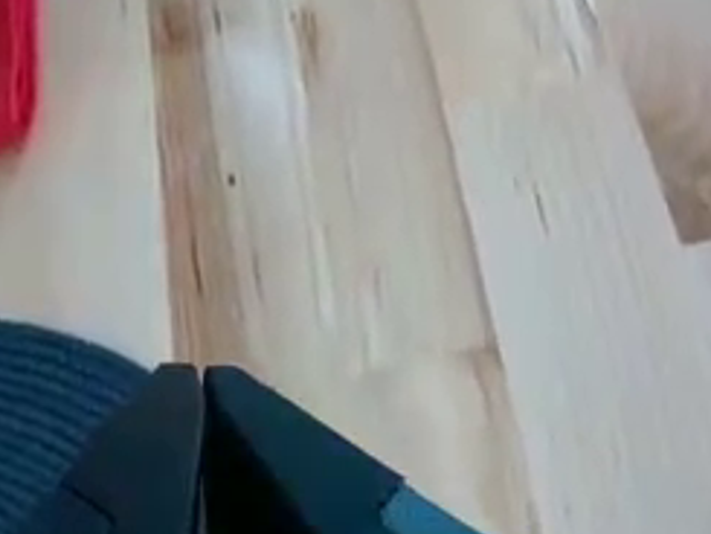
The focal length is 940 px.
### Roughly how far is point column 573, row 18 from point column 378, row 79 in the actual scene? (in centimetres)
5.6cm

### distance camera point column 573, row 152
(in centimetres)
26.9cm

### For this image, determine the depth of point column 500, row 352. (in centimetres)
25.5cm

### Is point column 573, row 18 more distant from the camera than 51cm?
no

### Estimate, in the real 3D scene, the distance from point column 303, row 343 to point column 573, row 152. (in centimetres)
8.8cm

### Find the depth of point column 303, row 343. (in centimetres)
27.3cm

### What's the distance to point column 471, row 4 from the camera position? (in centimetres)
29.5cm

